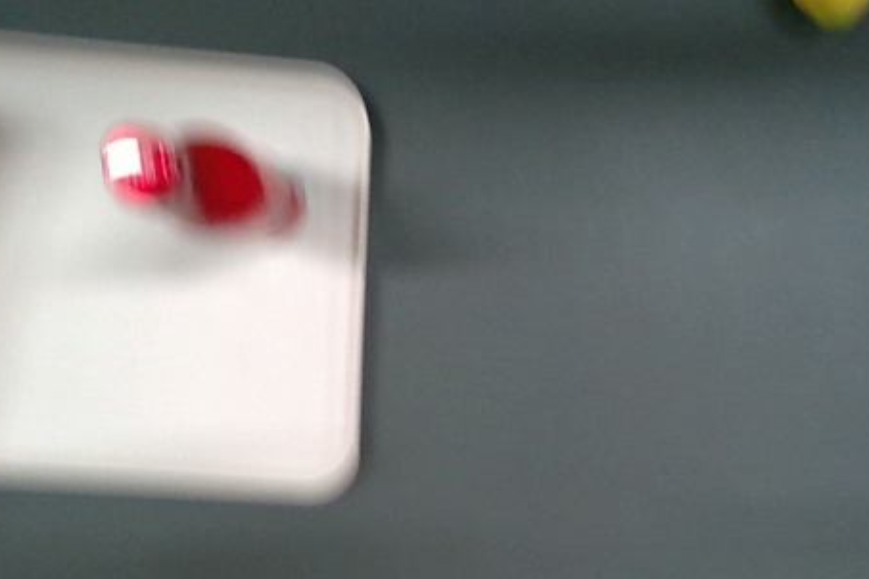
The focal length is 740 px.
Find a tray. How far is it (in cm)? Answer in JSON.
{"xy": [114, 380], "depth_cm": 47.6}
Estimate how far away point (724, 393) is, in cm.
50.2
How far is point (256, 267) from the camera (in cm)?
47.2
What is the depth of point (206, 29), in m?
0.45
